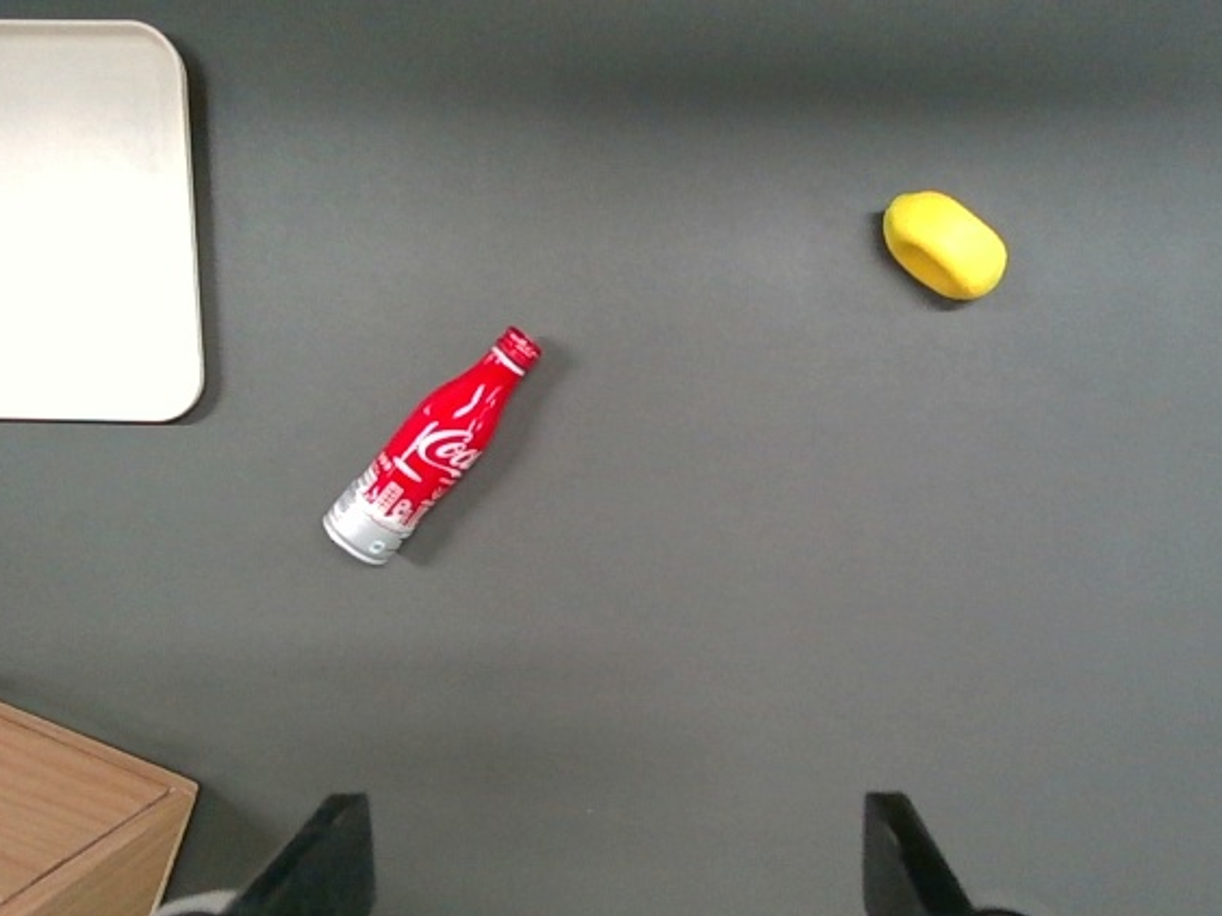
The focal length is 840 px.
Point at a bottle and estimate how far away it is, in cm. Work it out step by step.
Location: (450, 424)
Endpoints: (347, 549), (528, 339)
Size in the image = √((528 - 347)² + (549 - 339)²) = 277 px
Actual size ≈ 18.7 cm
Distance = focal length × actual size / size in the image = 840 × 18.7 / 277 = 56.7 cm
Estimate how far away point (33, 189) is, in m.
0.585
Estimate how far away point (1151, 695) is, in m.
0.604
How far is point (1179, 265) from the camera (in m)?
0.563
